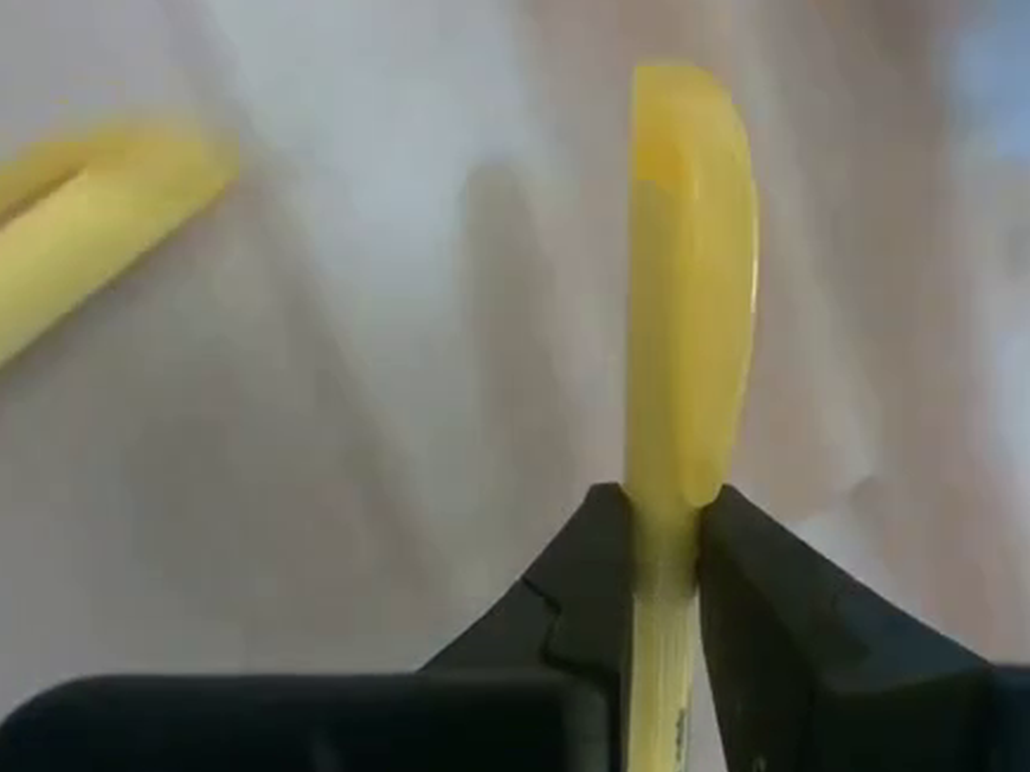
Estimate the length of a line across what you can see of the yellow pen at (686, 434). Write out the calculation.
Physical size ≈ 1.4 cm
Endpoints: (626, 433), (735, 436)
Apparent size = √((735 − 626)² + (436 − 433)²) = 109 px
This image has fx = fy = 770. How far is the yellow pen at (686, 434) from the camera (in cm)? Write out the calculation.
Depth = focal length × physical size ÷ apparent size = 770 × 1.4 ÷ 109 = 9.9 cm
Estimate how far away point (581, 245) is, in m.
0.125
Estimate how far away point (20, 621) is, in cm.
9.6
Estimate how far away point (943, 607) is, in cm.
16.7
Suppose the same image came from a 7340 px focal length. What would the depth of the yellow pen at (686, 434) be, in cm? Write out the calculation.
Depth = focal length × physical size ÷ apparent size = 7340 × 1.4 ÷ 109 = 94.3 cm
